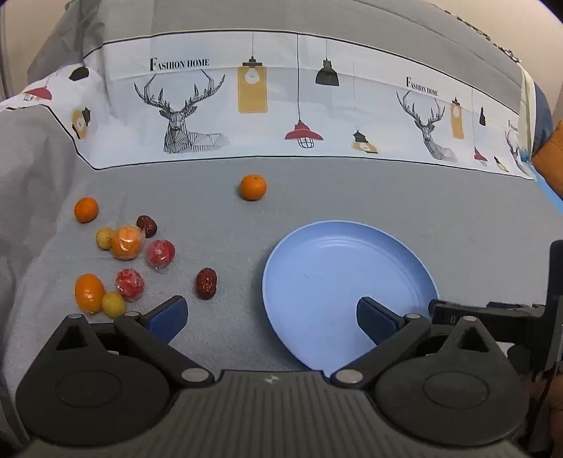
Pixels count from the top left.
Is the width of the small orange seen at (253, 186) greater than 78 millimetres? Answer: no
In the wrist camera image, does the small orange seen at (253, 186) need to be moved right or left to be at the orange fruit seen at (88, 288)? Answer: left
Across the image, toward the orange fruit seen at (88, 288), which way does the blue plate seen at (319, 271) need to go? Left or right? Answer: left
does moving the small orange seen at (253, 186) to the orange fruit seen at (88, 288) mean bringing it closer to the camera or farther from the camera? Answer: closer
Horizontally in the photo, is the path from the blue plate seen at (319, 271) to the red fruit seen at (130, 283) to the right or to the left? Answer: left
The small orange seen at (253, 186) is fixed. To meet it, should the red fruit seen at (130, 283) go farther from the camera or closer to the camera? Reply with one of those two words. Answer: farther
In the image, is the small orange seen at (253, 186) down or up with respect to the orange fruit seen at (88, 288)? Answer: up
